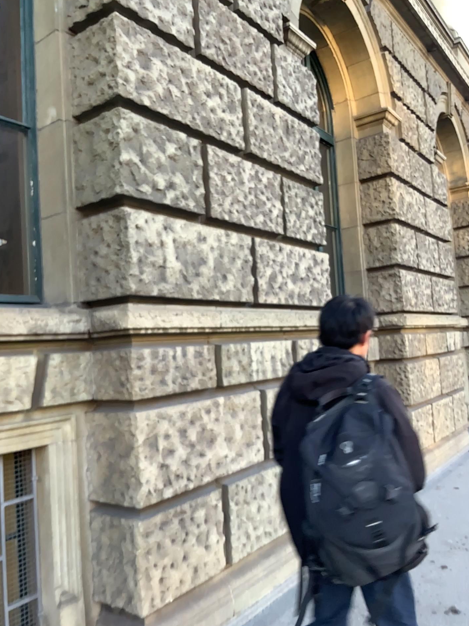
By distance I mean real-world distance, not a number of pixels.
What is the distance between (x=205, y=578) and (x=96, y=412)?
3.58 ft

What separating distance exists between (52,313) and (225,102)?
1812 millimetres

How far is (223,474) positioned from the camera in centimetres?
309

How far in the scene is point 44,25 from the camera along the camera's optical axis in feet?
9.75

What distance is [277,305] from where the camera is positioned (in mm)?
3676

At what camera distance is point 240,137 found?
3544 mm

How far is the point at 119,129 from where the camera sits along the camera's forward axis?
2.71m

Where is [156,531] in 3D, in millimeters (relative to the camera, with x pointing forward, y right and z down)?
(2643, -385, 1074)

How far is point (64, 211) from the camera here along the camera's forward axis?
112 inches

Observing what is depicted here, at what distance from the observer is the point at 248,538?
3.20 m

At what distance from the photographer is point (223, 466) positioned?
3096 mm

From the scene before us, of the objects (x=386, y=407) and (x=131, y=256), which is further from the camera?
(x=131, y=256)

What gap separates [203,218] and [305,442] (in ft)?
5.63

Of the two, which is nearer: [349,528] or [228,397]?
[349,528]

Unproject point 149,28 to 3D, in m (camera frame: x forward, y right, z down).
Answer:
(2.92, -0.47, -1.57)

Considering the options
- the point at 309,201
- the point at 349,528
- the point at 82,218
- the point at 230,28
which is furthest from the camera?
the point at 309,201

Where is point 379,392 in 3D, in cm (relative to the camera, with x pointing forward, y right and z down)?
(182, 49, 27)

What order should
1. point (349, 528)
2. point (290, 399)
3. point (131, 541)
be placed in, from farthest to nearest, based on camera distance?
point (131, 541), point (290, 399), point (349, 528)

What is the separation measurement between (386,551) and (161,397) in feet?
4.94

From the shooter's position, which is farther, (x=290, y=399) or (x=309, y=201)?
(x=309, y=201)

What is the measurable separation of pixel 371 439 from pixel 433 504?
362 centimetres

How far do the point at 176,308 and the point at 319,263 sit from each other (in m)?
1.75

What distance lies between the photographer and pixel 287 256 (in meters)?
3.88
